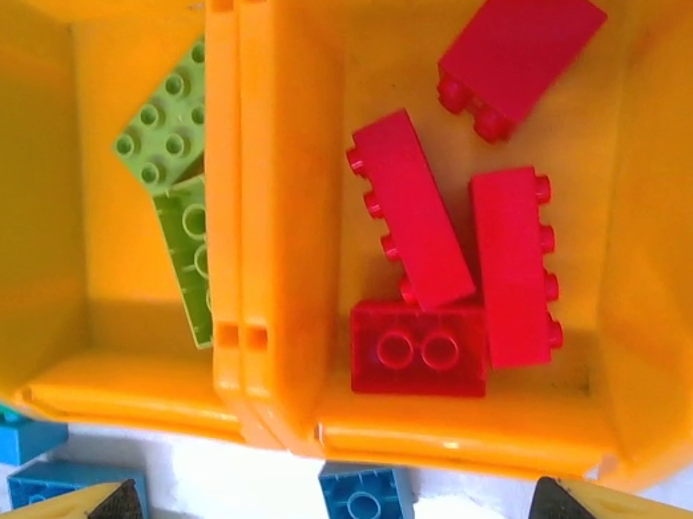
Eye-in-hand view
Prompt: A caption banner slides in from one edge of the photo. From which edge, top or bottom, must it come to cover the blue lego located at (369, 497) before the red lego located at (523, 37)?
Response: bottom

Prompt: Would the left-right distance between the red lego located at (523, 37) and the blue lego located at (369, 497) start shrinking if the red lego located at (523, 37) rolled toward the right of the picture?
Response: no

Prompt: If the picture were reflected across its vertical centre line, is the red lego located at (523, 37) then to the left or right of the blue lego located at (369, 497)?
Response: left

